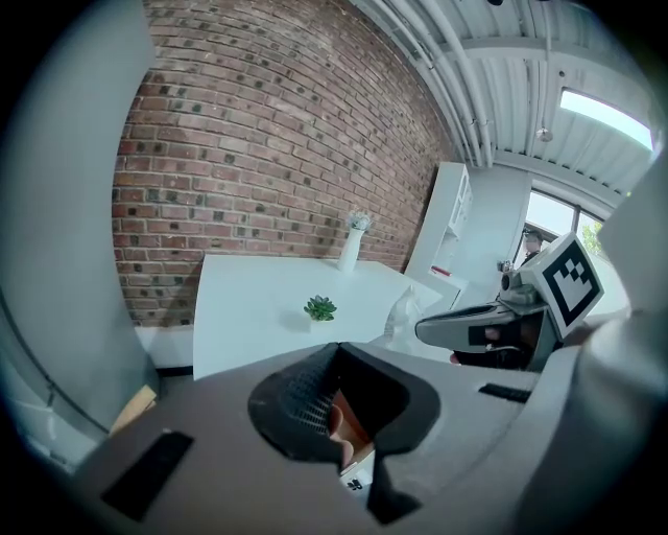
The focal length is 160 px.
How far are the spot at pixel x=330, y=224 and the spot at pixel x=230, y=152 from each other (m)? ~0.627 m
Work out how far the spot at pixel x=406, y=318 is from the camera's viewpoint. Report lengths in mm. Depth: 161 mm.
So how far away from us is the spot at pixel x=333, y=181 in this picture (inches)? Close to 32.3 in.
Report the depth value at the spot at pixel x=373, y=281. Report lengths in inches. 33.4 in.
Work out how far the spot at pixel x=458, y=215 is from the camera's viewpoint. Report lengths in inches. 60.9 in or so.
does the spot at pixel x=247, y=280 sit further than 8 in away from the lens Yes
